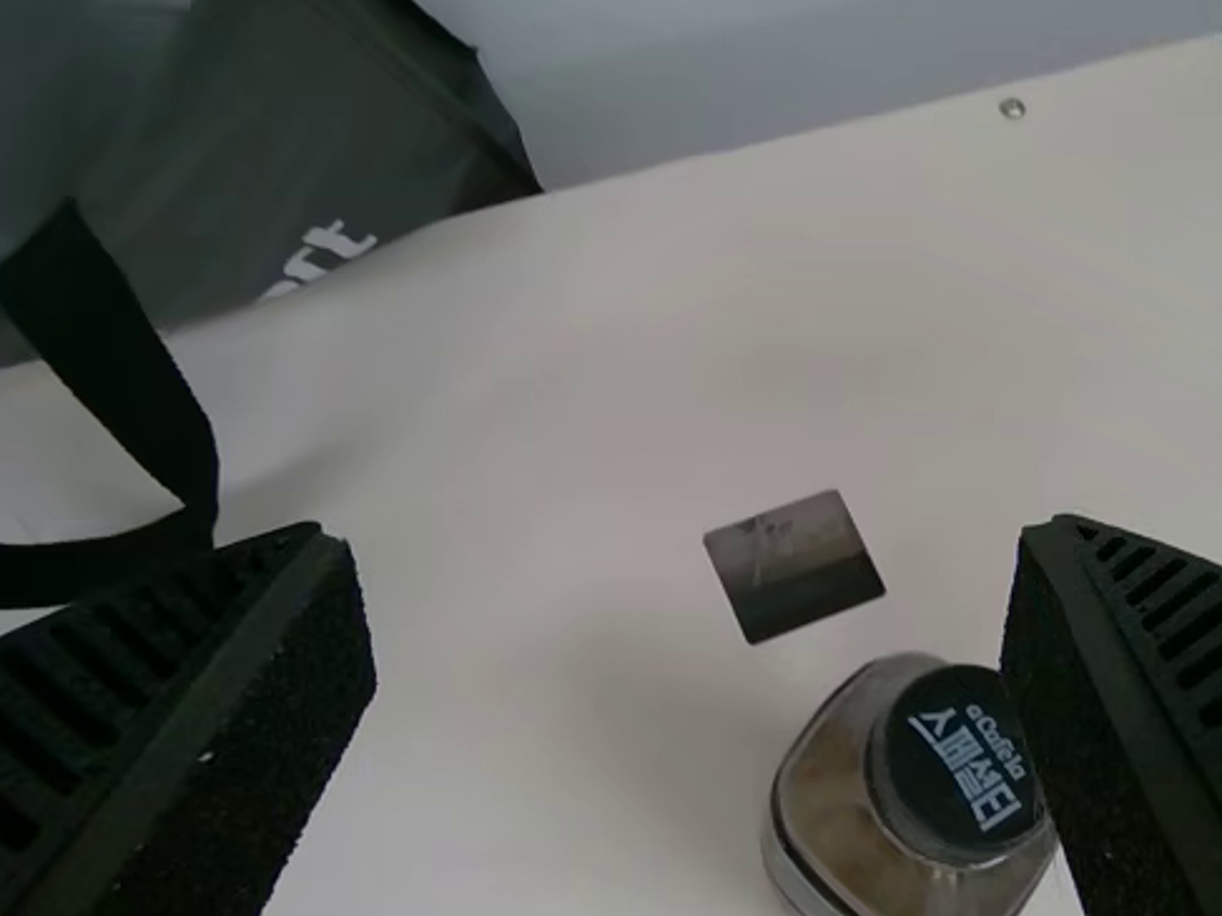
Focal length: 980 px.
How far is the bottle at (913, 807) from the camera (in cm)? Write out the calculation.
Physical size ≈ 6.4 cm
Endpoints: (802, 733), (1036, 889)
Size in the image = √((1036 - 802)² + (889 - 733)²) = 281 px
Depth = focal length · physical size / size in the image = 980 · 6.4 / 281 = 22.3 cm
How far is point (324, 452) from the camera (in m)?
0.408
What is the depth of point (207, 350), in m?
0.428
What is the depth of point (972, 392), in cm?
44.5
